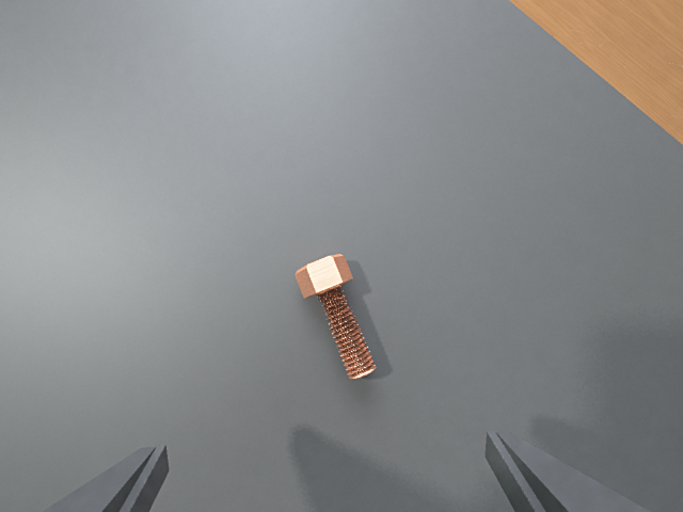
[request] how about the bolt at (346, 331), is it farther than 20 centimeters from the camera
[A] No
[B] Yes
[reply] A
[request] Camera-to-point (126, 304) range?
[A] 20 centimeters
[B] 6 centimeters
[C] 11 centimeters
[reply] C
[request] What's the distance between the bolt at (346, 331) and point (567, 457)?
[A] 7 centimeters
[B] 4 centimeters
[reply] A
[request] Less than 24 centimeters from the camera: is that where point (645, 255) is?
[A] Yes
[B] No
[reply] A
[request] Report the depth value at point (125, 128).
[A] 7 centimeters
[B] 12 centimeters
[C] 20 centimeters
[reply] B
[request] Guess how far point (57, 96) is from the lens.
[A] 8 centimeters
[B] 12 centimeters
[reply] B
